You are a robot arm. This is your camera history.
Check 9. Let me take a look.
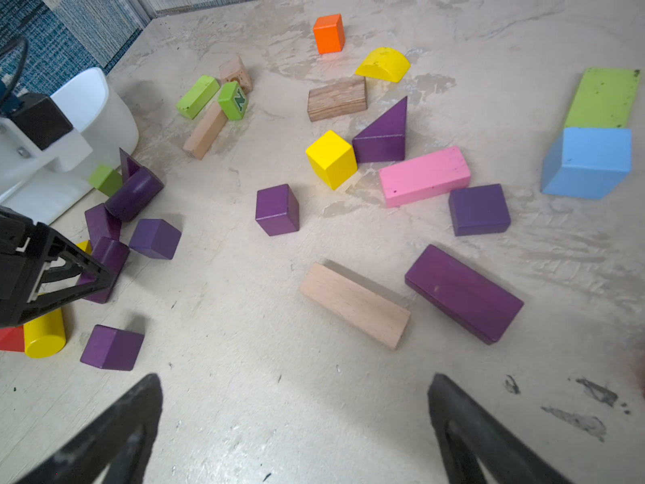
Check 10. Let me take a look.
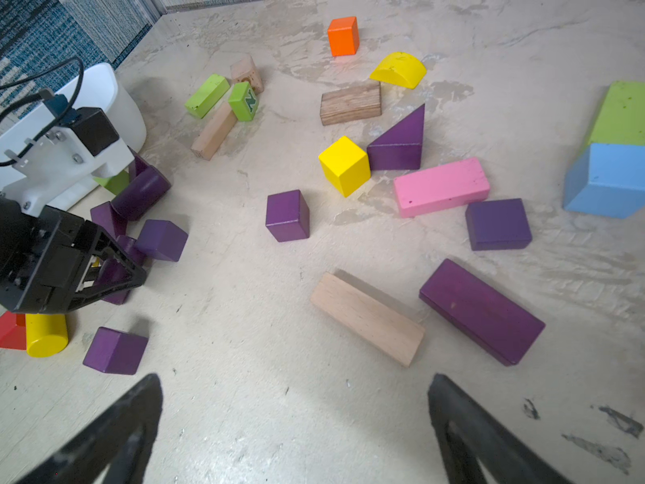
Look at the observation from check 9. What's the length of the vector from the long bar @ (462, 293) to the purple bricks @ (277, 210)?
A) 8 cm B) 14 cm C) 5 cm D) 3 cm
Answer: B
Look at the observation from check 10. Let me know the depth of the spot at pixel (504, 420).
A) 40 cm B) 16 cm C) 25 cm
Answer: B
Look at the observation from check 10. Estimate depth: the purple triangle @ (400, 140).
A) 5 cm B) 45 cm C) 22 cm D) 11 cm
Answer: C
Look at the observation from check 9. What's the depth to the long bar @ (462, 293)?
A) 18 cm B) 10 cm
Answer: A
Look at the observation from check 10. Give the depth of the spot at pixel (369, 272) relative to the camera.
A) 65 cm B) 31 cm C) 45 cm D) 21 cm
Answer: D
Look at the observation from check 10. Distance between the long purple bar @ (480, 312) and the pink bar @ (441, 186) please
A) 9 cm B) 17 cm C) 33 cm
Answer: A
